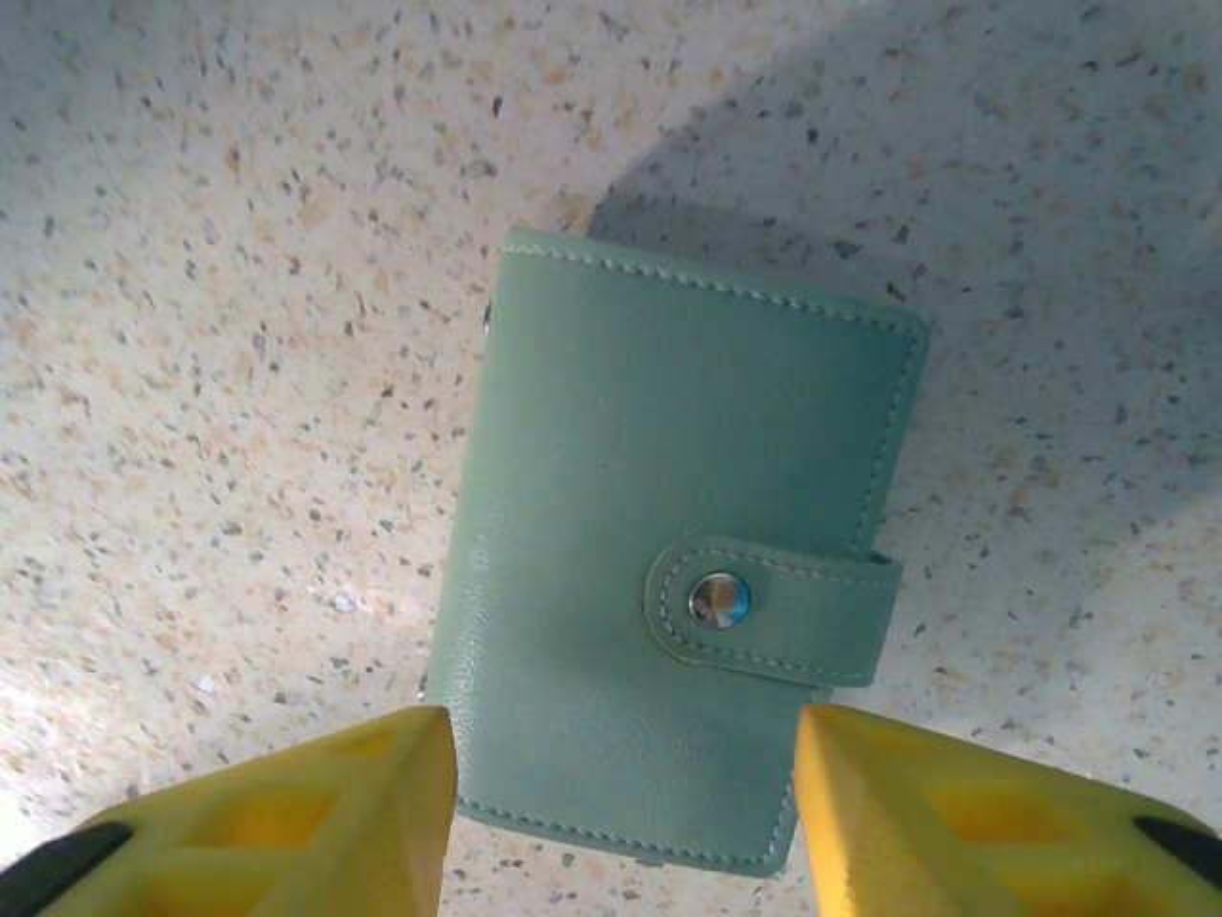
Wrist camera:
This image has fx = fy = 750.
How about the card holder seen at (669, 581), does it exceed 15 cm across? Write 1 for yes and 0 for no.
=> 0
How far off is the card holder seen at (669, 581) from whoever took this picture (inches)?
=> 4.9 in.
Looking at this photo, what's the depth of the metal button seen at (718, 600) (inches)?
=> 4.8 in.
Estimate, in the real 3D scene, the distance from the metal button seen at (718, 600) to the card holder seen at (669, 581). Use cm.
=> 0.9 cm.
